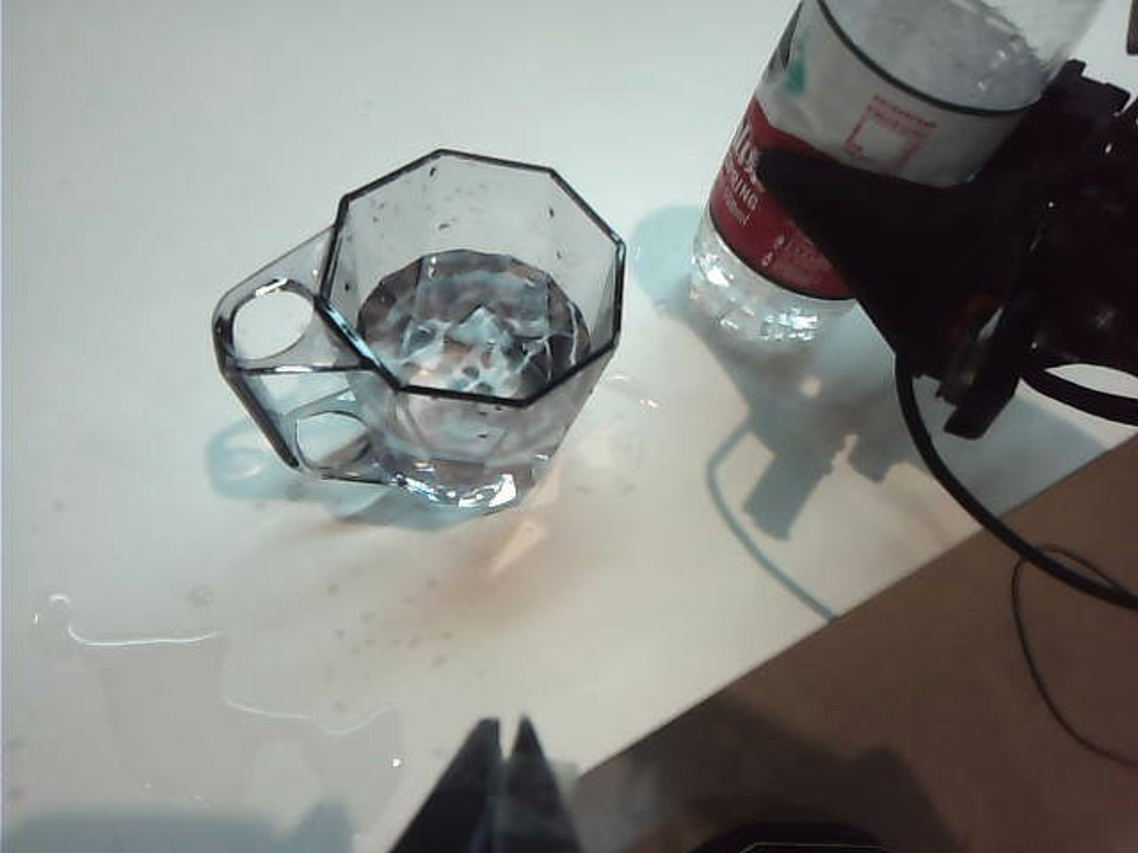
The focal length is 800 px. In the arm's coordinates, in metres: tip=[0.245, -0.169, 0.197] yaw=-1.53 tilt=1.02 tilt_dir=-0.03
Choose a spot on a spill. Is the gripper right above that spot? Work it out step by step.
Spill: pixel (214, 683)
Spot straight below the gripper: (476, 828)
Offset right in the picture ≈ -0.085 m
Offset up in the picture ≈ 0.037 m
Picture right, in the arm's axes = (cos(yaw), sin(yaw)) = (cos(-1.53), sin(-1.53)) = (0.041, -0.999)
Picture up, in the arm's axes = (-sin(yaw), cos(yaw)) = (0.999, 0.041)
Move = offset right · picture right + offset up · picture up = -0.085 · (0.041, -0.999) + 0.037 · (0.999, 0.041) = (0.033, 0.086) m
New position = tip + move = (0.245, -0.169) + (0.033, 0.086) = (0.278, -0.083) m
Length of the move = √(0.033² + 0.086²) = 0.092 m
Lined up (within 0.02 m)? 0.092 ≥ 0.02, so no
